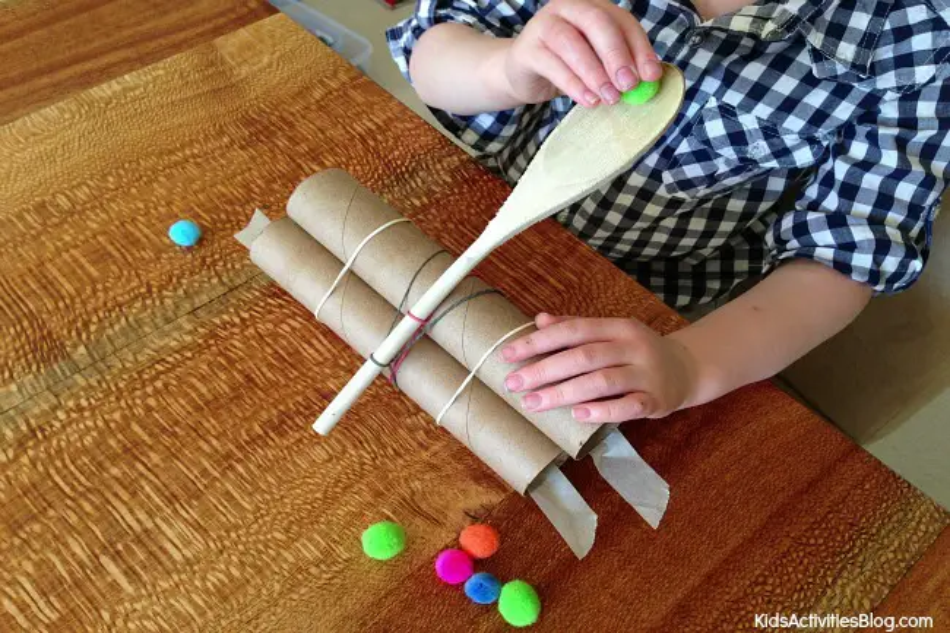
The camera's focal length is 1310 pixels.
**Question:** how far away is the cardboard tube @ (395, 272) from the camera in this shot
**Answer:** Roughly 887 millimeters from the viewpoint.

**Question:** Checking: how far is the surface at (236, 214) from my camera right now?
**Answer:** 949 millimeters or so.

**Question:** What is the depth value of the surface at (684, 165)?
**Answer:** Estimated at 1133 millimeters.

**Question:** From where this photo was taken, how far away is the surface at (833, 130)?
**Answer:** The camera is 1069 millimeters from the surface at (833, 130).

**Question:** how far away is the surface at (833, 130) from the cardboard tube @ (395, 272)
**Answer:** Roughly 411 millimeters in a straight line.

**Question:** Does the surface at (46, 453) sit beyond the 600 millimeters mark from the camera? True or false?
**Answer:** true

